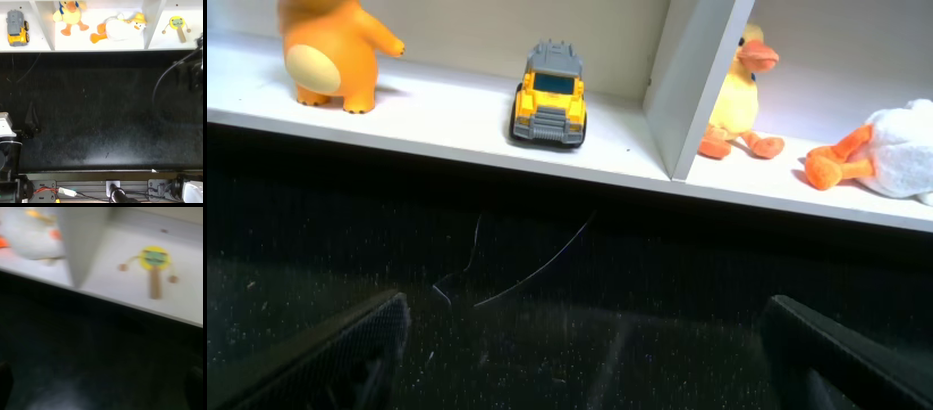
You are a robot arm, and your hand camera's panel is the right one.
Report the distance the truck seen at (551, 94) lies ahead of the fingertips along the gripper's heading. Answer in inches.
9.7 in
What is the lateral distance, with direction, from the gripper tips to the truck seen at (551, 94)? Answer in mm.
left: 17 mm
